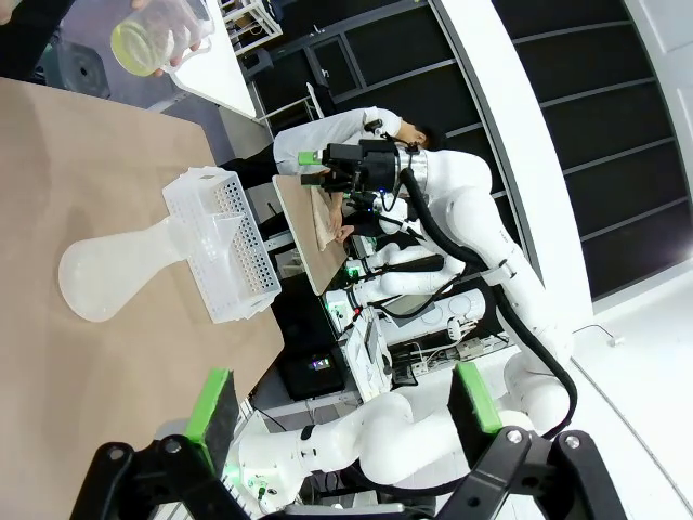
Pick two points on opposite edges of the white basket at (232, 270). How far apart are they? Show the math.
True span ≈ 29.2 cm
Edge pixels: (193, 168), (250, 317)
Span in the image = √((250 - 193)² + (317 - 168)²) = 160 px
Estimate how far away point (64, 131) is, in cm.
42.7
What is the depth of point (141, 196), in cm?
58.3
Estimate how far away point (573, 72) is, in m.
3.622
